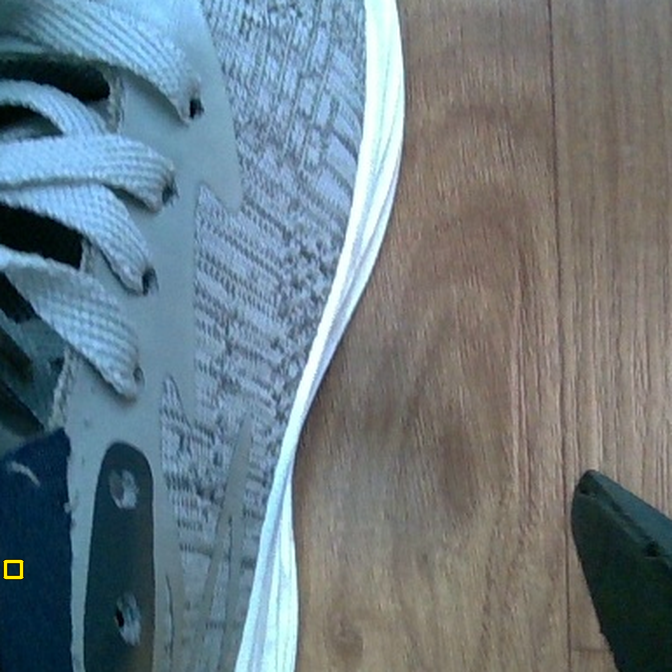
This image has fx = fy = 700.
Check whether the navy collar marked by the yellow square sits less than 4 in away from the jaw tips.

yes

